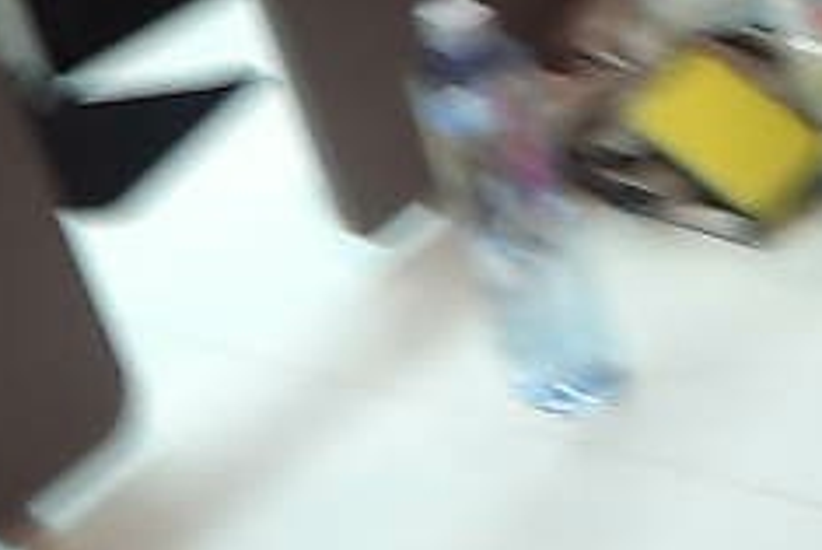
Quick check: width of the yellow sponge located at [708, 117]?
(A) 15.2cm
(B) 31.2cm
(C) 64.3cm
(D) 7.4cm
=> (D)
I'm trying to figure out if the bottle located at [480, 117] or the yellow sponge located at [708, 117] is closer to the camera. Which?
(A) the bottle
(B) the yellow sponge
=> (A)
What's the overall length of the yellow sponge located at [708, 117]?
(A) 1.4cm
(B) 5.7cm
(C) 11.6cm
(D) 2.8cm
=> (C)
